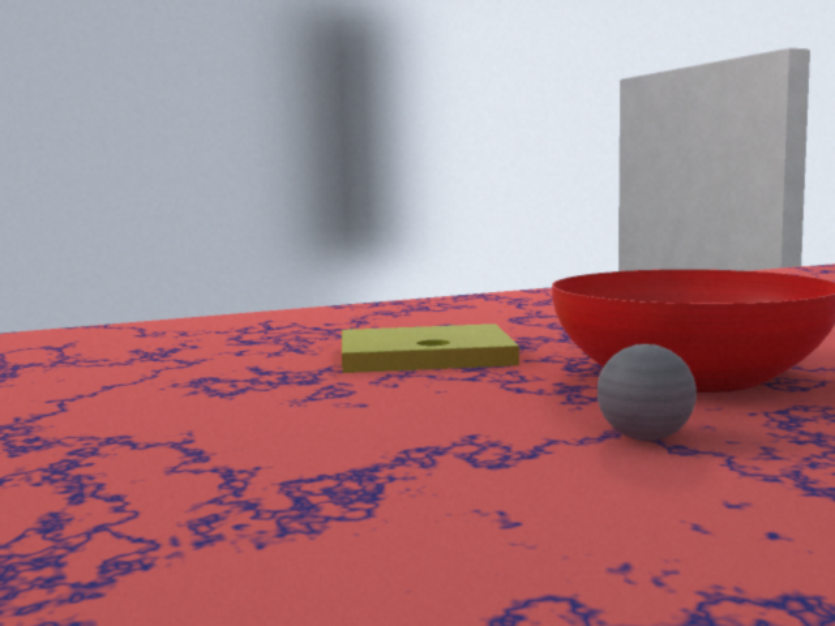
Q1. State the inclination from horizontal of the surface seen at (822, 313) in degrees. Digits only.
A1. 80

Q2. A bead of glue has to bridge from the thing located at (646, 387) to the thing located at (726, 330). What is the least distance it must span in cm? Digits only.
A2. 3.5

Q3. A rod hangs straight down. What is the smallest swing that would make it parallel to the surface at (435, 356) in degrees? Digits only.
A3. 1

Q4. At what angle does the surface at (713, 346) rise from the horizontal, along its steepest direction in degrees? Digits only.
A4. 63

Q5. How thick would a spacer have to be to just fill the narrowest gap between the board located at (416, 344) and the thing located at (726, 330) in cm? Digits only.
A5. 3.2

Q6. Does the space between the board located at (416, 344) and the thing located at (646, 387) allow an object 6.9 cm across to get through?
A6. yes

